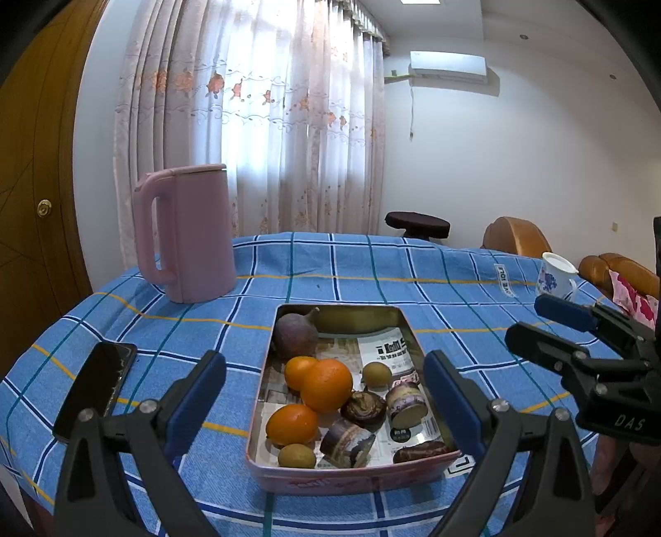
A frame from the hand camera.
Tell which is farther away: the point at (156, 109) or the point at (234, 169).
point at (234, 169)
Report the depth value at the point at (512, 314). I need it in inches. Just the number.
14.4
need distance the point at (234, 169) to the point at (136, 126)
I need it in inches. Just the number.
21.5
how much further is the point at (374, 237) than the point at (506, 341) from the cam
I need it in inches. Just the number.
15.9
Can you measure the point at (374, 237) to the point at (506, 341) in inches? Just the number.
16.7
